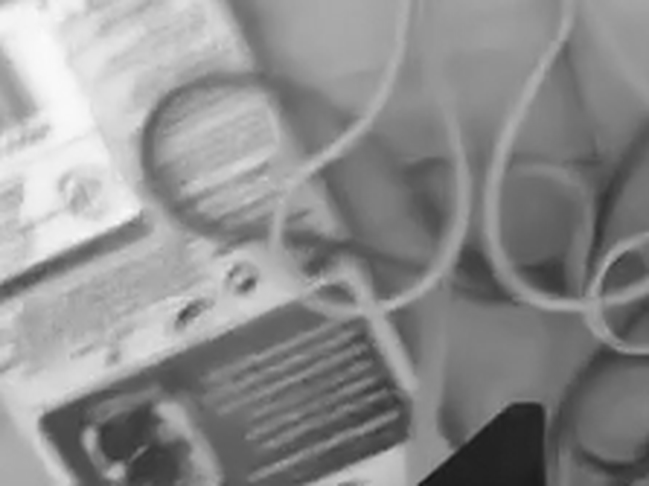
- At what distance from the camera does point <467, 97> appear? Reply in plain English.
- 17 cm from the camera.
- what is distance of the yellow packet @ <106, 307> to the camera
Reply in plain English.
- Its depth is about 18 cm.
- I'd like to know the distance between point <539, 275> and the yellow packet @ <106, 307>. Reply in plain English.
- It's about 8 cm.
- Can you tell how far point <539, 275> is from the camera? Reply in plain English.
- I'd estimate 18 cm.
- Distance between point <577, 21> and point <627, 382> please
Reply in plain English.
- Just about 7 cm.
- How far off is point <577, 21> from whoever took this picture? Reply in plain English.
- Its depth is about 17 cm.
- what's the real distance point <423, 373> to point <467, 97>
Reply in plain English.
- Straight line: 5 cm.
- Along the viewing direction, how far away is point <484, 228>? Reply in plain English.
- Somewhere near 17 cm.
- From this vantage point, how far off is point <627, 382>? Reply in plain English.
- 18 cm, roughly.
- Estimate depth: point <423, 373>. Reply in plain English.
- 17 cm or so.
